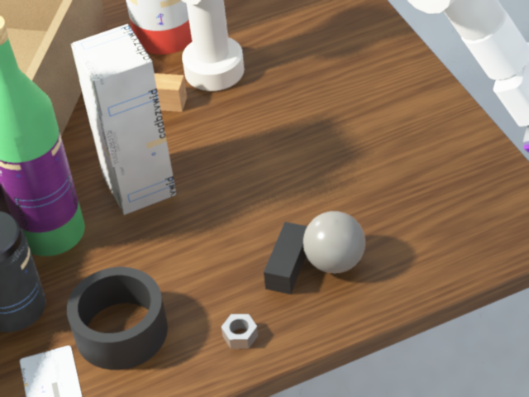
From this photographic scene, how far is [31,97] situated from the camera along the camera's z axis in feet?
3.951

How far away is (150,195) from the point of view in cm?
137.3

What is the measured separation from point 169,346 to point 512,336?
3.683 ft

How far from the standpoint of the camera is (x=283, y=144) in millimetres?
1437

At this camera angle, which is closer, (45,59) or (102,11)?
(45,59)

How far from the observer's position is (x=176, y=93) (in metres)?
1.469

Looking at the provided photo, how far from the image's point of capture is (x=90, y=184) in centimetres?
141.5

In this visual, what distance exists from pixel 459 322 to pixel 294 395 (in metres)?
0.346

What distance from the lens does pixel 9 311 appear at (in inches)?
48.79

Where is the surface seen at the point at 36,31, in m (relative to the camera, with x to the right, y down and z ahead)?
(-0.309, -0.227, 1.617)

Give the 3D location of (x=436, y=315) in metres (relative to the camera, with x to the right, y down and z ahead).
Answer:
(0.181, 0.123, 1.256)

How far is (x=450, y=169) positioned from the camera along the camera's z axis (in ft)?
4.553

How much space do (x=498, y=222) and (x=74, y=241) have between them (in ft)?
1.560

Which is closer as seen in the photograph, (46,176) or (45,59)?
(46,176)

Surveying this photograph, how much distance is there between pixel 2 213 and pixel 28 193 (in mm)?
56

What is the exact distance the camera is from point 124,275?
4.106ft

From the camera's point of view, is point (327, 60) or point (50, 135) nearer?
point (50, 135)
